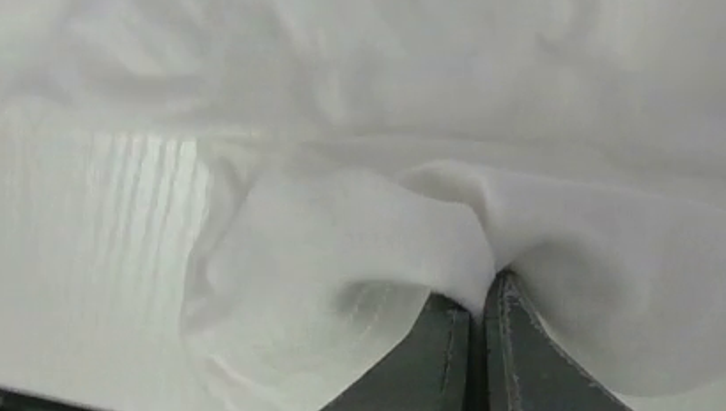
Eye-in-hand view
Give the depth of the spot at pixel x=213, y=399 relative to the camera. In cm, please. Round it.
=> Around 25 centimeters.
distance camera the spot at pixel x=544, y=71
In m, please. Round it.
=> Roughly 0.21 meters.
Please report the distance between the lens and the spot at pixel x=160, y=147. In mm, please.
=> Approximately 232 millimeters.
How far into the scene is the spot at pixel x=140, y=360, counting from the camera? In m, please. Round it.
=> Depth: 0.25 meters.
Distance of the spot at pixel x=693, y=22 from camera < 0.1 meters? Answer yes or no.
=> No
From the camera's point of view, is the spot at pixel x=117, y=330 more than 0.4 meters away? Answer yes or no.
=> No
